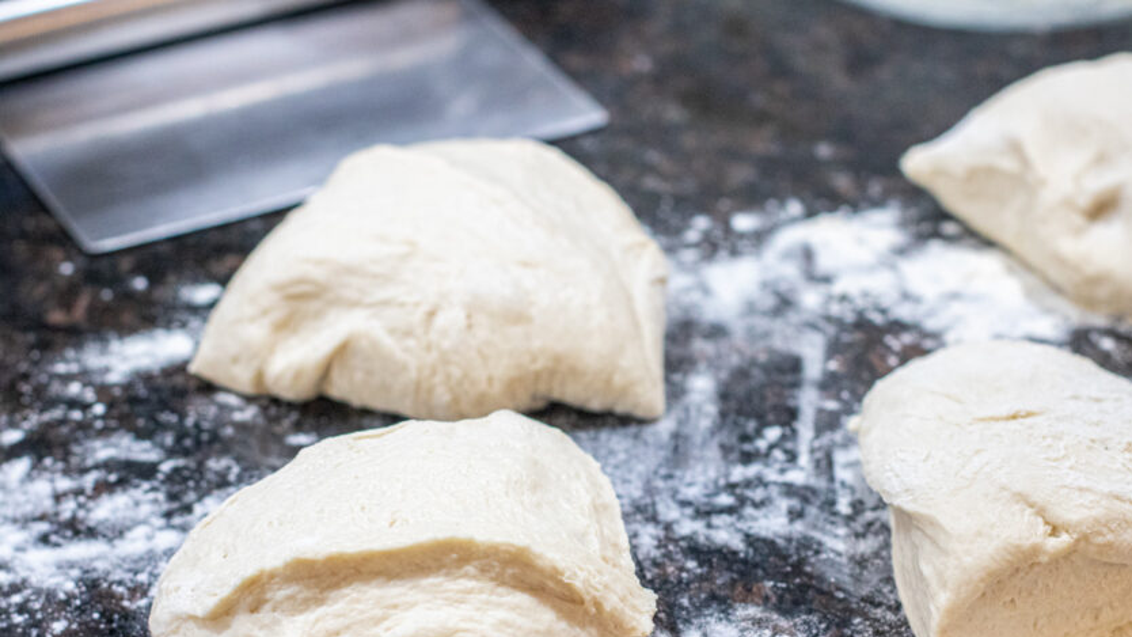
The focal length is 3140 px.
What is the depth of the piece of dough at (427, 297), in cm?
76.4
